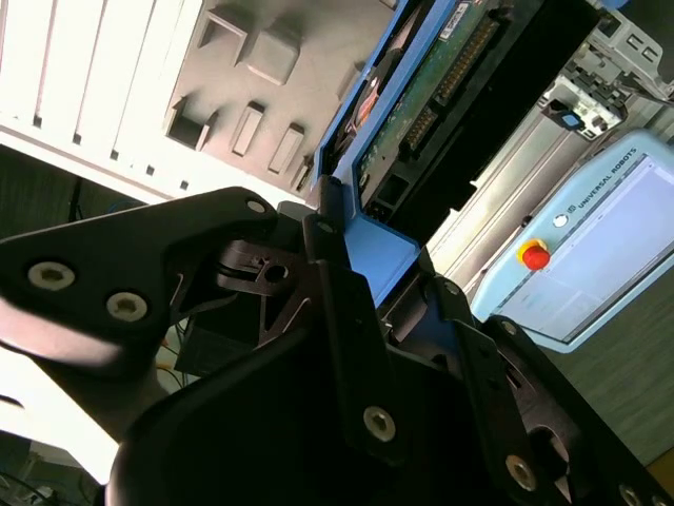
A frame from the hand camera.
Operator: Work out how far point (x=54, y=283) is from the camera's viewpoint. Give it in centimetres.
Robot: approximately 6.7 centimetres
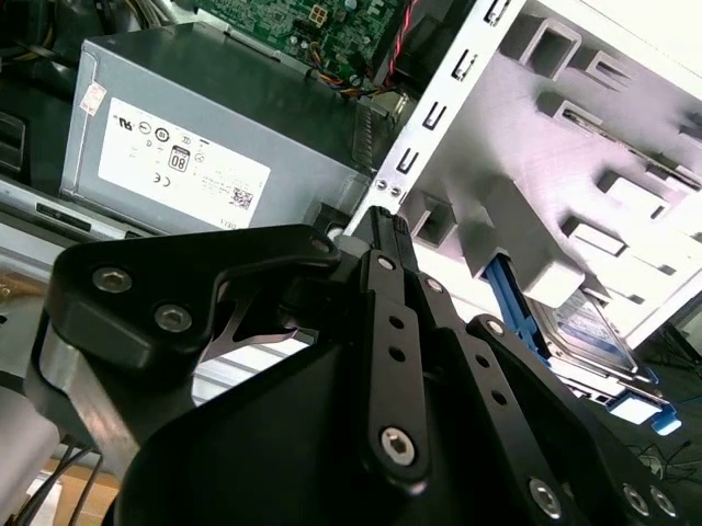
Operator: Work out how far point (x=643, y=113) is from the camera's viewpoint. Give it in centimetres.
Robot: approximately 33.4 centimetres
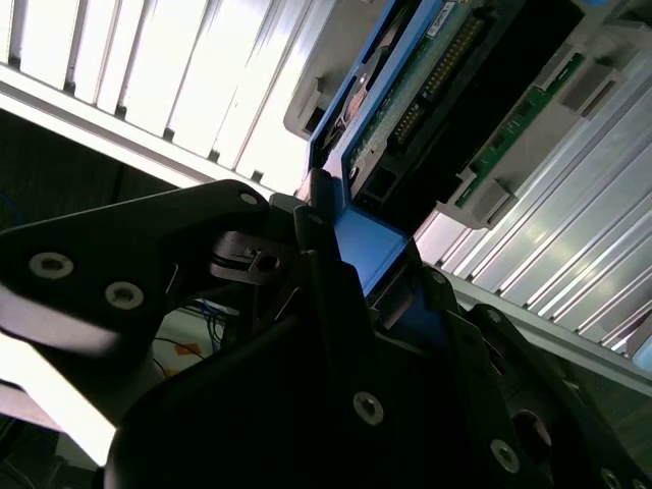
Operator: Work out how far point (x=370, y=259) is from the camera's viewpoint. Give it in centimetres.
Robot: approximately 13.4 centimetres
